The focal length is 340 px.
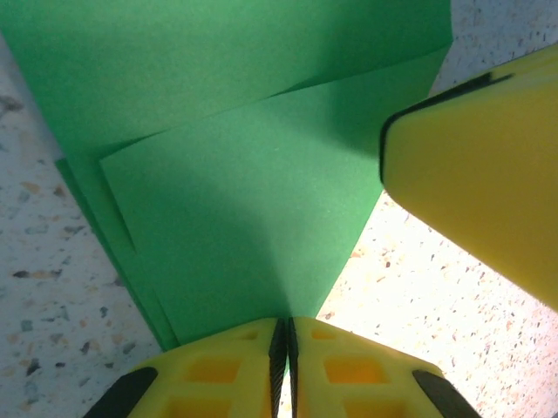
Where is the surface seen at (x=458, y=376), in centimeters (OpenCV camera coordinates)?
(8.1, 7.6, 15.1)

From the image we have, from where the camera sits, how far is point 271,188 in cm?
7.9

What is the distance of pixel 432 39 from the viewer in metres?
0.093

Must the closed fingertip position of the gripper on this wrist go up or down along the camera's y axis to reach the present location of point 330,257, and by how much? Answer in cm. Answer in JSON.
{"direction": "up", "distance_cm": 2.1}

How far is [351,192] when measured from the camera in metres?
0.092

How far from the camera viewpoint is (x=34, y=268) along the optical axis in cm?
6.1

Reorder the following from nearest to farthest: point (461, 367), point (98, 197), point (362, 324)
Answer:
1. point (98, 197)
2. point (362, 324)
3. point (461, 367)

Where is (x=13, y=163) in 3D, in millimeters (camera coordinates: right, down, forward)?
(-44, -8, 56)

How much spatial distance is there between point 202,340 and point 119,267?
0.078 ft

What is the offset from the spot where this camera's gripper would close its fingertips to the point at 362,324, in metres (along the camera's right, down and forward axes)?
(0.026, 0.003, 0.016)

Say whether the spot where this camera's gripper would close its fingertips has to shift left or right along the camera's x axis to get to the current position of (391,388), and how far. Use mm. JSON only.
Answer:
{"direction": "right", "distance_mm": 18}

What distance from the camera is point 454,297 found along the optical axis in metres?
0.133

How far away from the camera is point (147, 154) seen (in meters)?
0.064

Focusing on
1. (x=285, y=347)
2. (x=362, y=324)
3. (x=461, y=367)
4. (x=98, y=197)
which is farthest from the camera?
(x=461, y=367)

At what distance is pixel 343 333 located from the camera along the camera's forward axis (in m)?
0.077

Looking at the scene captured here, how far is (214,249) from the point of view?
0.251ft

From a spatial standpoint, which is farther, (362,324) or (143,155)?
(362,324)

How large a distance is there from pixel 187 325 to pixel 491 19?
12.4 centimetres

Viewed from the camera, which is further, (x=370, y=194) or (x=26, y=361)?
(x=370, y=194)

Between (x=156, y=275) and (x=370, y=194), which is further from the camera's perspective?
(x=370, y=194)

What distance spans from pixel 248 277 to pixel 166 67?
0.049 metres

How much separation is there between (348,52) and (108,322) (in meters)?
0.081

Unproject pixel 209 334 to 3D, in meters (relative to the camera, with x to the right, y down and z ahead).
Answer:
(-0.017, 0.031, 0.082)

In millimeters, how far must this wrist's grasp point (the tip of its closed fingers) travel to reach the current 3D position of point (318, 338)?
20

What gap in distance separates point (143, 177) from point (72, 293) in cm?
2.7

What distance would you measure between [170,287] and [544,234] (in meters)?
0.067

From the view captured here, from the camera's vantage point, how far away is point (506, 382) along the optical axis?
180 mm
